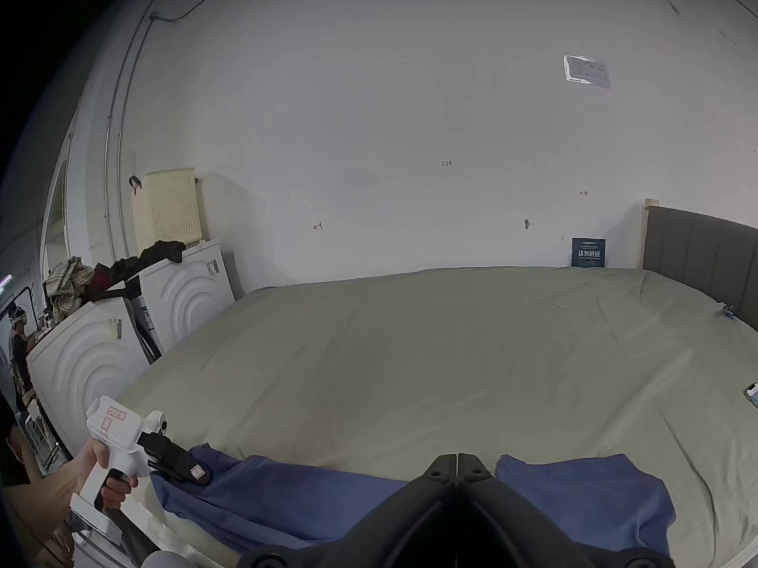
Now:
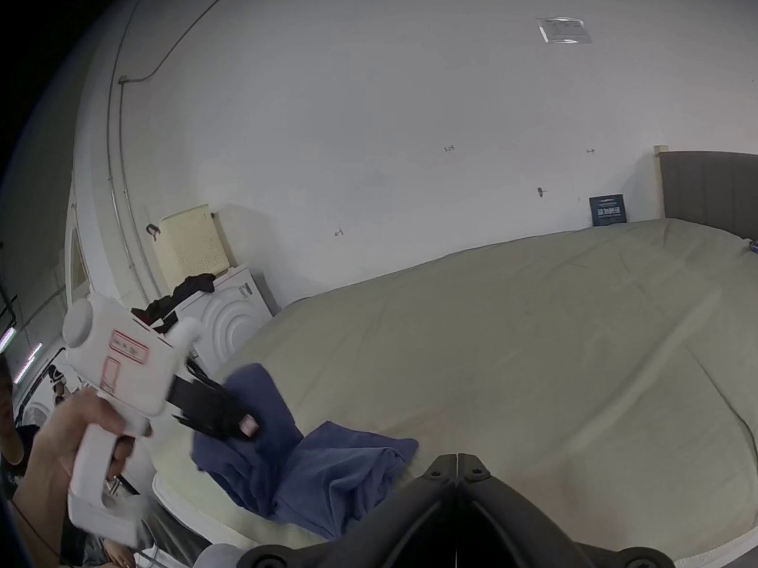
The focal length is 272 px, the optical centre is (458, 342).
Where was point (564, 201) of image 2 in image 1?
[548, 236]
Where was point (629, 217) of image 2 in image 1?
[607, 262]
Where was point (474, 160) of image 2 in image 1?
[469, 181]
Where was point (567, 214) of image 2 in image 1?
[549, 250]
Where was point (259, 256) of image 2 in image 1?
[233, 233]
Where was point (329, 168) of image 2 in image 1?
[323, 158]
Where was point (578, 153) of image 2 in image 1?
[572, 193]
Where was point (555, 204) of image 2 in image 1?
[539, 239]
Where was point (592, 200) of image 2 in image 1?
[575, 241]
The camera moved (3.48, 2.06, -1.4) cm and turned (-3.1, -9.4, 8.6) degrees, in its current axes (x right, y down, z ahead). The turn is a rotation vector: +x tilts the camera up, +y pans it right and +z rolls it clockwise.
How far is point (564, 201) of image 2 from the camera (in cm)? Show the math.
Same point in image 1: (548, 236)
Lens distortion: too large to triangulate
Depth: about 104.7 cm
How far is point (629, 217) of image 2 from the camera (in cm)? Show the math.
Same point in image 1: (607, 262)
Lens distortion: too large to triangulate
Depth: about 103.5 cm
